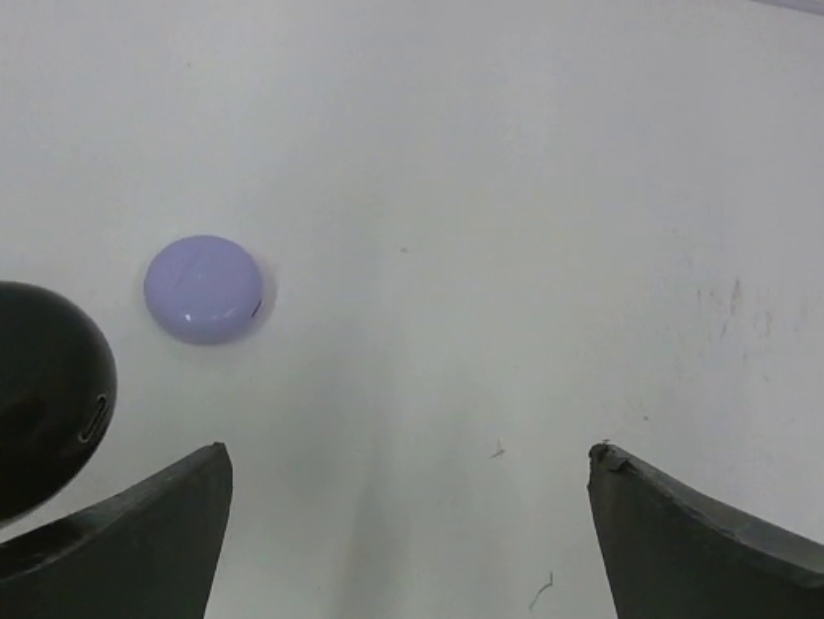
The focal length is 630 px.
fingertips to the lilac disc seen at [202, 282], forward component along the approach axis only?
119mm
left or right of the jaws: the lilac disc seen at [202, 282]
left
